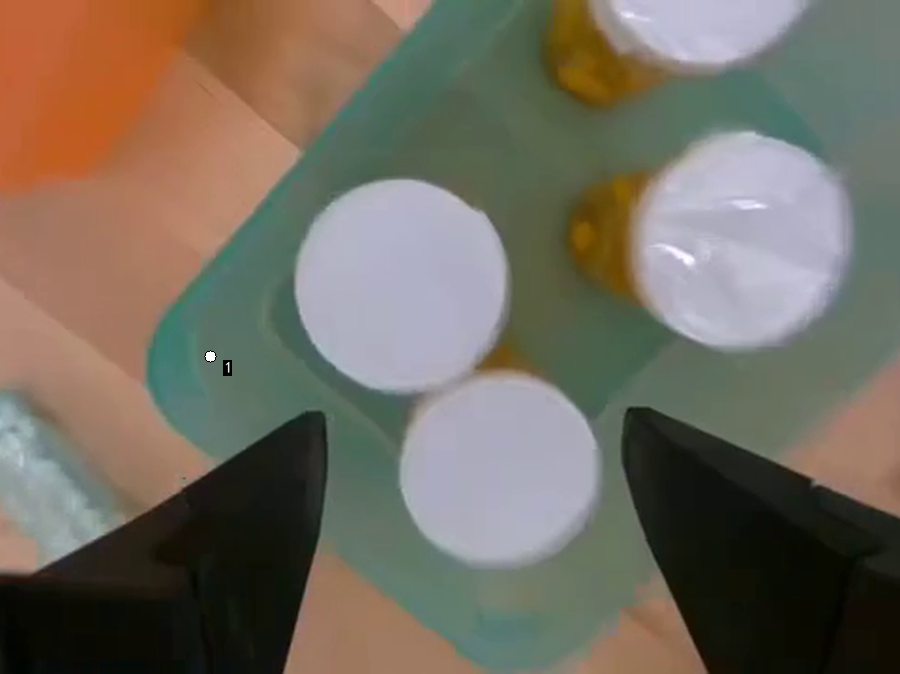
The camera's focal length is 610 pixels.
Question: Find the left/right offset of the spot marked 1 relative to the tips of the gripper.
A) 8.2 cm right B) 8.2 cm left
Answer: B) 8.2 cm left

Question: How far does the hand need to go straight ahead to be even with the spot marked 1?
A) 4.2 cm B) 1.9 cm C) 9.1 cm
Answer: C) 9.1 cm

